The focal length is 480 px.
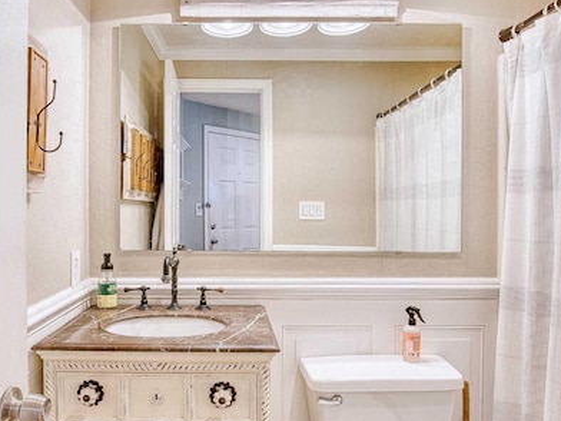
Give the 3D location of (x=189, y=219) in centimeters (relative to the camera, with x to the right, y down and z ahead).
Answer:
(-36, 4, 186)

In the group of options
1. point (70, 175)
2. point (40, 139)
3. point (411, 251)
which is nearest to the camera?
point (40, 139)

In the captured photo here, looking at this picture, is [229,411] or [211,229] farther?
[211,229]

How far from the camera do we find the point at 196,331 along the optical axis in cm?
168

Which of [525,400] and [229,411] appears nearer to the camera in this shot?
[229,411]

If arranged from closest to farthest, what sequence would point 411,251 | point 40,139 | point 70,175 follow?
point 40,139 < point 70,175 < point 411,251

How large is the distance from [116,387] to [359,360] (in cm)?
86

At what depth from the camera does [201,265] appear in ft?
6.11

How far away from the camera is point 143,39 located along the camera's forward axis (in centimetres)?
184

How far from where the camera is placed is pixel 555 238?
1534 mm

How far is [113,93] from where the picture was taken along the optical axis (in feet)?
6.02

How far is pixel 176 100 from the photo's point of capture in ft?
6.06

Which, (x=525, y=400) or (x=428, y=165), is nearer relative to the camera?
(x=525, y=400)

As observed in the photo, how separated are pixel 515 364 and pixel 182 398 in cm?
116

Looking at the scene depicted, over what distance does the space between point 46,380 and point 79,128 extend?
2.89 feet

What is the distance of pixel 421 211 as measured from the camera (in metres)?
1.93

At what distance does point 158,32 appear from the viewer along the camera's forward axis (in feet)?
6.05

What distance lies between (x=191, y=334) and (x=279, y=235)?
19.7 inches

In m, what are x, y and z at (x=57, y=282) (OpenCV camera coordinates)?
(-0.72, 0.23, 1.50)

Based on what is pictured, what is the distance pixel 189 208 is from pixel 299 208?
0.43m

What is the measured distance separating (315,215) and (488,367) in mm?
876

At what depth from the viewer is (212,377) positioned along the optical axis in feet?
4.39

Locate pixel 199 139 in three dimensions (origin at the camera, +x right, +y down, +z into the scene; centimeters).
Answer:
(-32, -27, 185)
